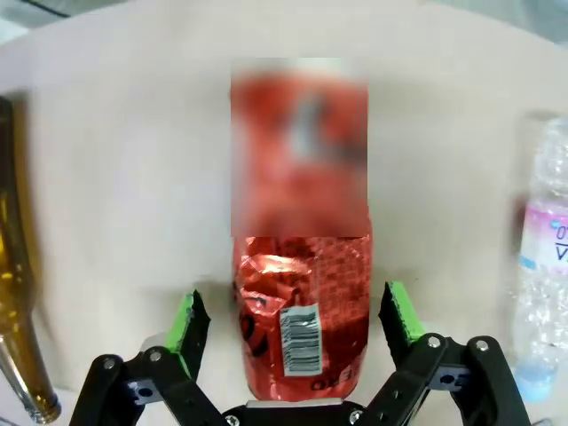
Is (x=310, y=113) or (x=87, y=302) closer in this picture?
(x=310, y=113)

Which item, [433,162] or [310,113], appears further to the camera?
[433,162]

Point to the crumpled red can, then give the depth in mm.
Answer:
(302,329), 104 mm

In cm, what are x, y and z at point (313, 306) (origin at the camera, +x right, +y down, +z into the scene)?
(1.0, 2.9, 10.3)

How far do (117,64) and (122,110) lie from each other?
24 millimetres

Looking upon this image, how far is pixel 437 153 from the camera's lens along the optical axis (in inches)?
5.63

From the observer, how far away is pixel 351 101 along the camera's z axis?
9.5 cm

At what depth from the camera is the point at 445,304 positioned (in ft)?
0.523

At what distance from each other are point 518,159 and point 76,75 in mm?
240

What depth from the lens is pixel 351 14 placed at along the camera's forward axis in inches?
5.08

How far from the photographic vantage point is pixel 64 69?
12.8cm

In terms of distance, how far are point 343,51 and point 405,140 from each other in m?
0.051

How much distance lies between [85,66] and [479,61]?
20.4 centimetres

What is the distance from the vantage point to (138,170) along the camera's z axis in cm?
14.0

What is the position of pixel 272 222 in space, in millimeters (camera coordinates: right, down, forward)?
(-3, 1, 100)

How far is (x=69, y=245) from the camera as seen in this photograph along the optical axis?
5.77 inches

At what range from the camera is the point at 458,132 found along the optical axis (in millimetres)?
141

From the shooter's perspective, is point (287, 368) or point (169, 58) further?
point (169, 58)
